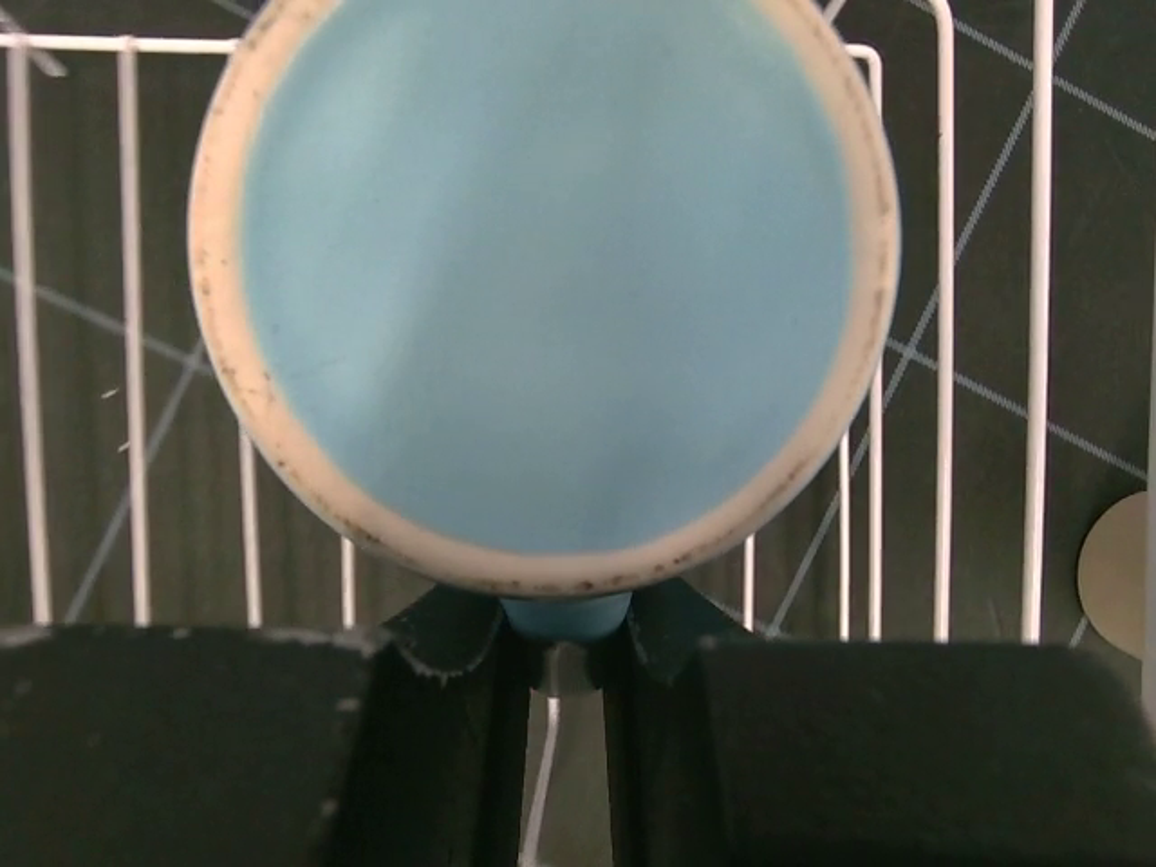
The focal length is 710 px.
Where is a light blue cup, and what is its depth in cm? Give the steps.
Location: (544, 262)
Edges: (199, 316), (889, 316)
Size in the image = 889 − 199 = 690 px
Actual size ≈ 6.2 cm
Distance = focal length × actual size / size in the image = 710 × 6.2 / 690 = 6.4 cm
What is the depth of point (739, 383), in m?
0.06
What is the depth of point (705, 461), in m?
0.06
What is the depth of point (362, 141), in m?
0.06
